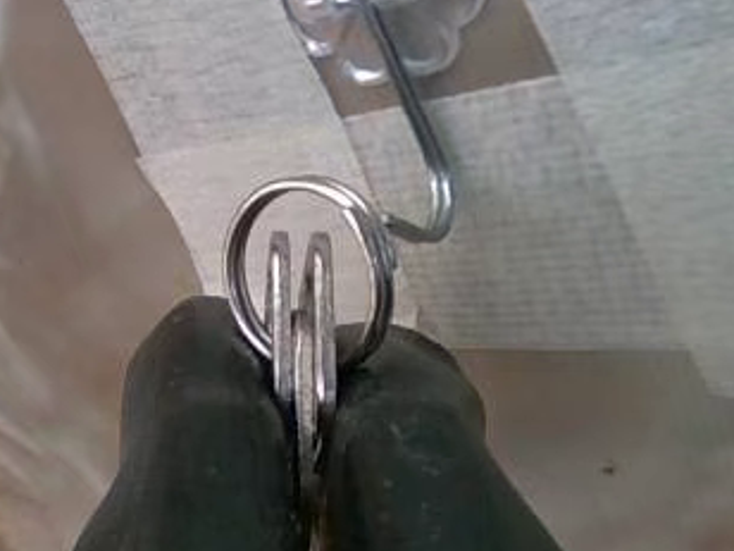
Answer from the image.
Roughly how far is the surface at x=389, y=502 from the keys near x=310, y=320 in the actual scene? In cm, please. 3 cm
Tell me the distance between the camera and the keys near x=310, y=320. In cm, please. Maybe 10 cm.
Which is closest to the camera between the surface at x=327, y=452 and the surface at x=527, y=289? The surface at x=327, y=452 is nearer.
How far away does the surface at x=389, y=502 sit from the point where this was shot? In cm, please. It's about 7 cm away.
